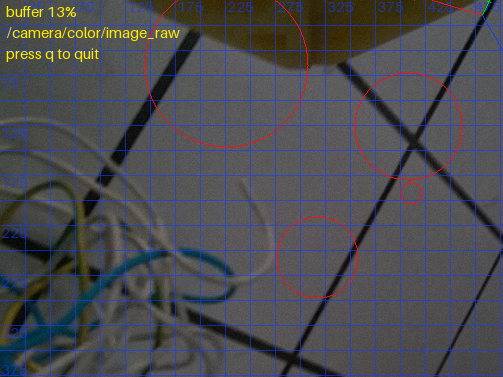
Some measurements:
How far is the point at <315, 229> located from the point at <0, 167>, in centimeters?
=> 10.5
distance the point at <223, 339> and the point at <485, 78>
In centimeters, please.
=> 16.0
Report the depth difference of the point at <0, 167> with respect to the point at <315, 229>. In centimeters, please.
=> -5.9
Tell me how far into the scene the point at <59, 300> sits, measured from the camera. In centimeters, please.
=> 15.9
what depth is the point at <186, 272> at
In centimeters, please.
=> 17.9
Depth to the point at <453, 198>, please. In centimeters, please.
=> 24.4
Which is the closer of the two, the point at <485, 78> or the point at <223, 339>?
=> point at <223, 339>
